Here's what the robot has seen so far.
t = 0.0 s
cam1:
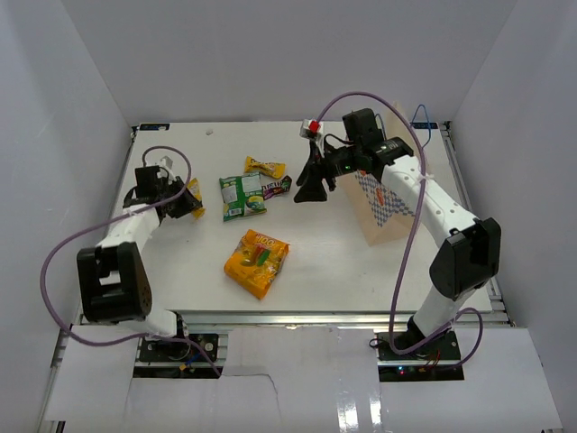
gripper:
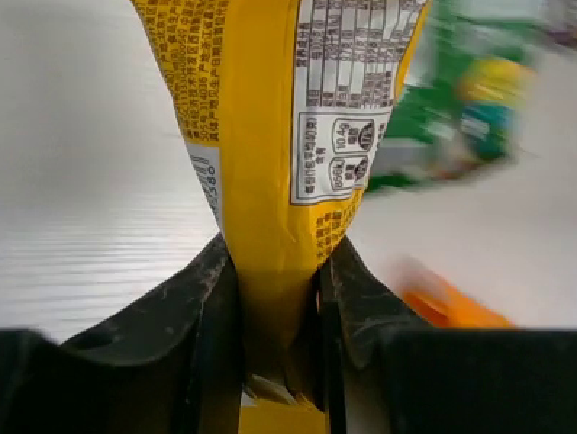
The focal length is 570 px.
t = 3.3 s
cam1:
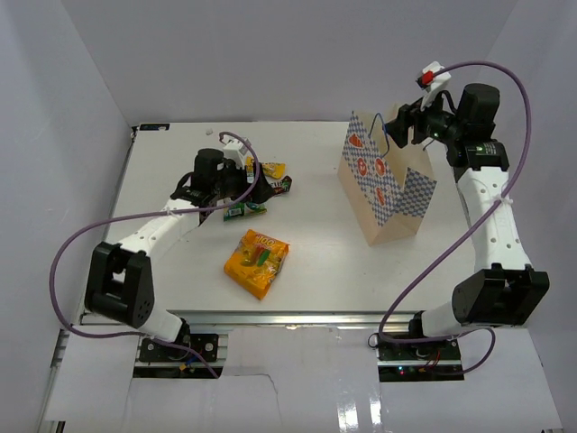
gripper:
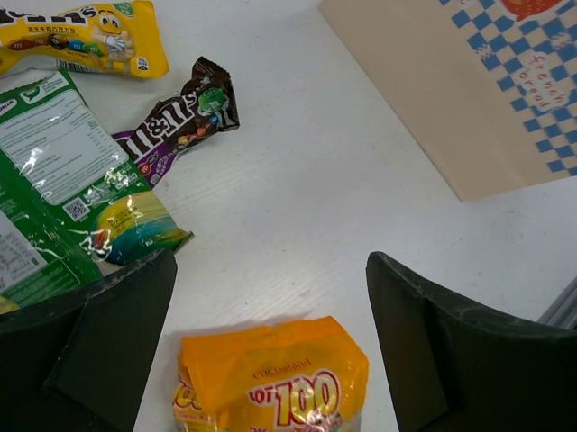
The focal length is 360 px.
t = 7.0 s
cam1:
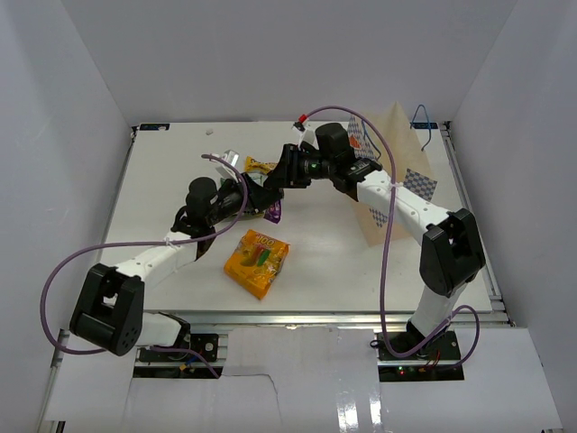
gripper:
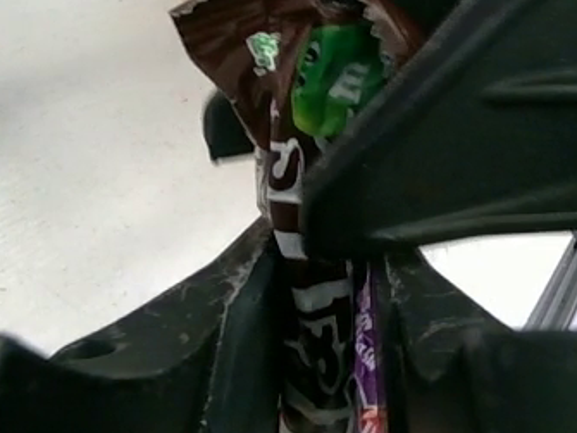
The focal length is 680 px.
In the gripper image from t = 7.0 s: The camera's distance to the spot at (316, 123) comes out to 11.4 cm.
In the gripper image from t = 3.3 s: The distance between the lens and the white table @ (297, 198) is 33.2 cm.
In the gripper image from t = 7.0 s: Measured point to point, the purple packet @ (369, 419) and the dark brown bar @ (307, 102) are 6.1 cm apart.
